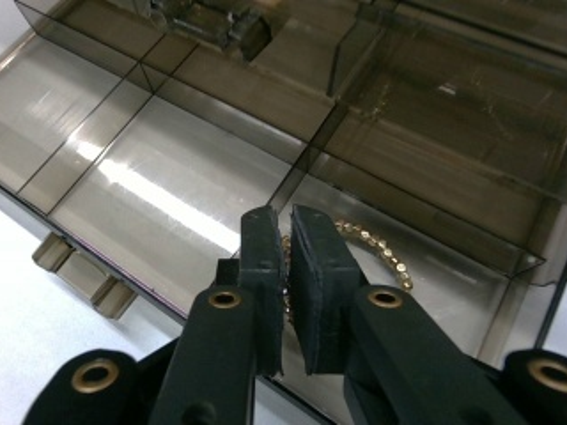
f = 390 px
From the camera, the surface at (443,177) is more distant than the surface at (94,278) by 2.8 cm.
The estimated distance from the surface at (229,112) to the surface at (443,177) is 7.9 cm.
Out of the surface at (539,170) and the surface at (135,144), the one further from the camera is the surface at (135,144).
